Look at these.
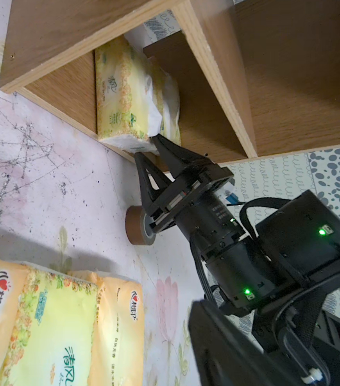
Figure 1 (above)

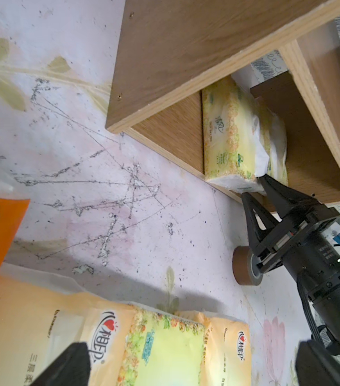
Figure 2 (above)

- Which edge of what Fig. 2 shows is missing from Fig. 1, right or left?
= left
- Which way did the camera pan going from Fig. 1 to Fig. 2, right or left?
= left
